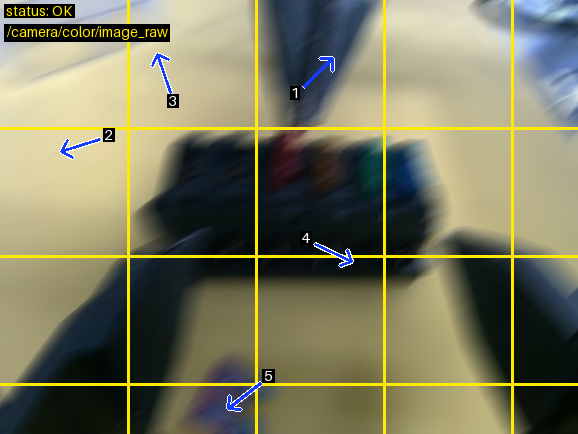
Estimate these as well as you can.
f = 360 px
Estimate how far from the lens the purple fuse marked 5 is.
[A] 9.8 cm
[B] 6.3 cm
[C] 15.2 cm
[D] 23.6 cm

[A] 9.8 cm

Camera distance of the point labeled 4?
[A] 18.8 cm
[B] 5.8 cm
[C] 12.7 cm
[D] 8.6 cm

[C] 12.7 cm

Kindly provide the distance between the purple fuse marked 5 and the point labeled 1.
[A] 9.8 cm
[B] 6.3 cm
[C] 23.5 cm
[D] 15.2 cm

[A] 9.8 cm

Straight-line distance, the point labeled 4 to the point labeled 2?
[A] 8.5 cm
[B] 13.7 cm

[B] 13.7 cm

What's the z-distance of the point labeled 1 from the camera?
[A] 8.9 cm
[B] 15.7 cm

[A] 8.9 cm

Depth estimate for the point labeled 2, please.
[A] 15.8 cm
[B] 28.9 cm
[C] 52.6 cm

[A] 15.8 cm

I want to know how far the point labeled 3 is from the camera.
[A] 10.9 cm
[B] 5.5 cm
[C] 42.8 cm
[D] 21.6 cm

[D] 21.6 cm

